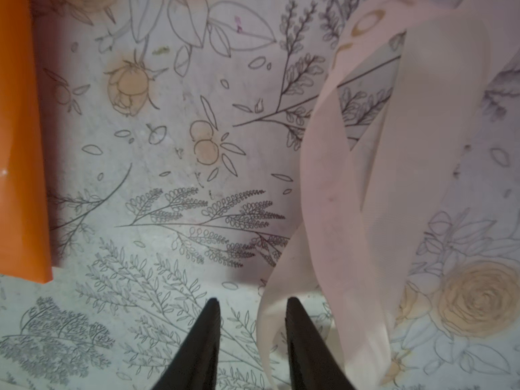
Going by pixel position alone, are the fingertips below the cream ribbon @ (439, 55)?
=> Yes.
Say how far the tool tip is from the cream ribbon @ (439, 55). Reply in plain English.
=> The gap between the jaw tips and the cream ribbon @ (439, 55) is about 11.5 cm.
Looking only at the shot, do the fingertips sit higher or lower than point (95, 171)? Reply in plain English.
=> The fingertips are lower in the shot.
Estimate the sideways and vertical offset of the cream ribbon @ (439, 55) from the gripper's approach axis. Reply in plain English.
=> To line the gripper up with the cream ribbon @ (439, 55) in its own frame, it should move 6.6 cm to the right and 8.9 cm up.
